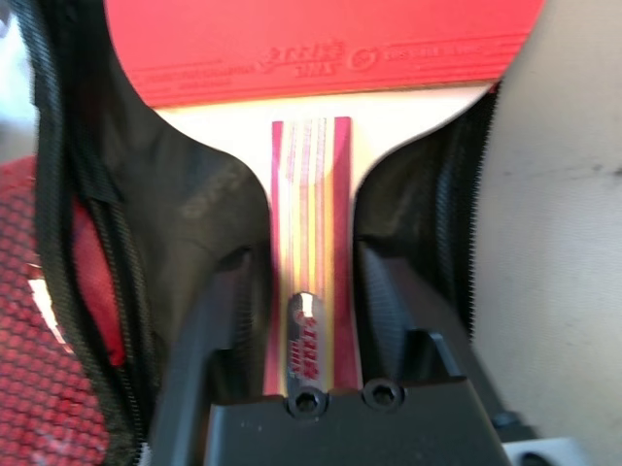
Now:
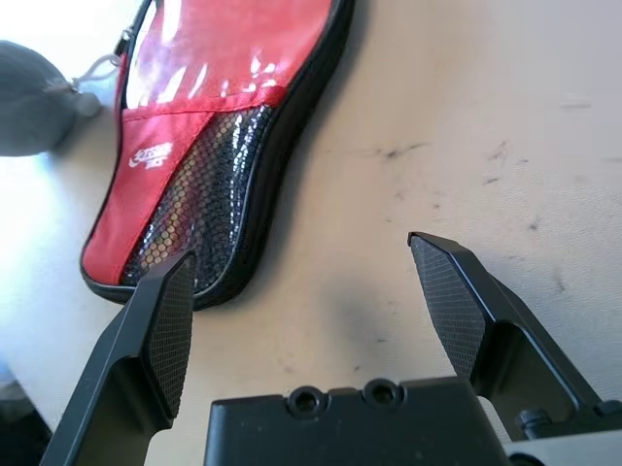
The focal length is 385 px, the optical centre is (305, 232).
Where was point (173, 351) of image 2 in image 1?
on the gripper
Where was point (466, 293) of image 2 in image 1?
on the gripper
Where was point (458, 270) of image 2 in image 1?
on the gripper
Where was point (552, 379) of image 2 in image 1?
on the gripper
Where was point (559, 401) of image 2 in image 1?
on the gripper
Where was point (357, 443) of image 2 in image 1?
on the gripper
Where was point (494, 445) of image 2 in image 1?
on the gripper
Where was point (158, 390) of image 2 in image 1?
on the gripper
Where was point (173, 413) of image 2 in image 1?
on the gripper
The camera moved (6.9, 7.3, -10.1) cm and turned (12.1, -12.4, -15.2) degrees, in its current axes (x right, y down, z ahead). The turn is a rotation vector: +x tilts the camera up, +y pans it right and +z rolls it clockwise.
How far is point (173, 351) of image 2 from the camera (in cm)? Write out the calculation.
Match in image 1: it moves with the camera, so can't triangulate
Depth ~ 9.8 cm
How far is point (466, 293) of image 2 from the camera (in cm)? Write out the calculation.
Match in image 1: it moves with the camera, so can't triangulate
Depth ~ 9.2 cm
